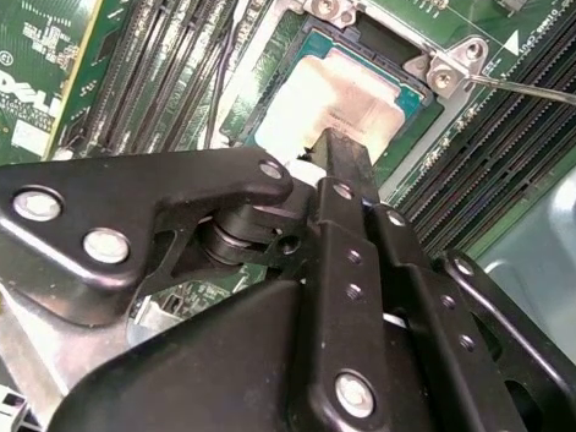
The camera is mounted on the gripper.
> Please tell me whether the point at (294, 288) or the point at (560, 16) is farther from the camera.
The point at (560, 16) is more distant.
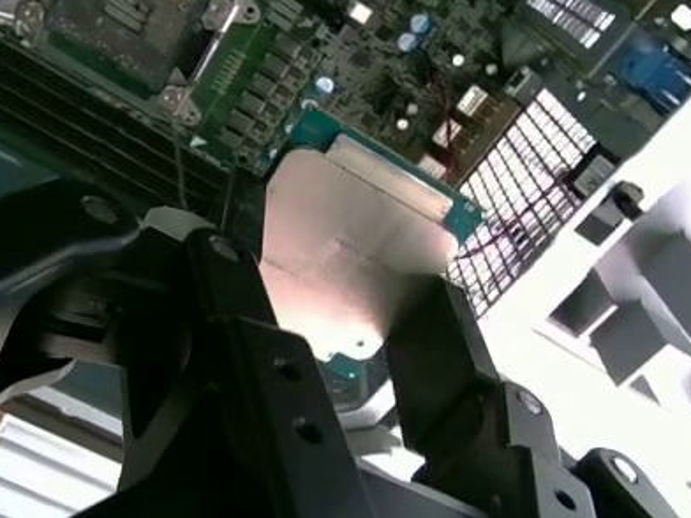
> Please tell me whether the black socket seen at (134, 0) or the point at (362, 208) is farther from the camera.
The black socket seen at (134, 0) is more distant.
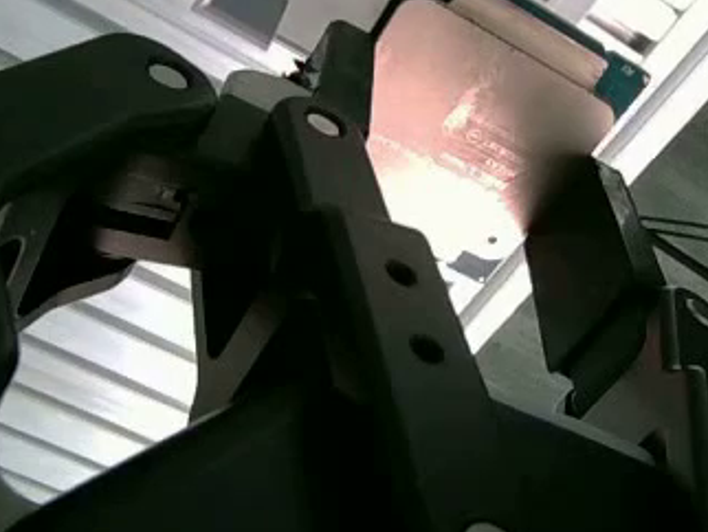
> Please tell me whether the point at (614, 207) or the point at (148, 207) is farther from the camera.
The point at (614, 207) is more distant.
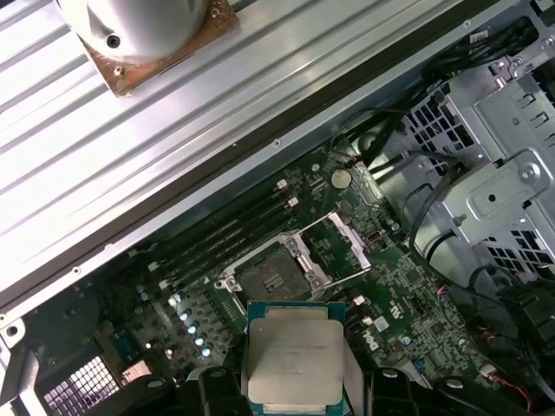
> Please tell me whether the cpu seen at (295, 351) or the green motherboard seen at (408, 303) is farther from the camera.
The green motherboard is more distant.
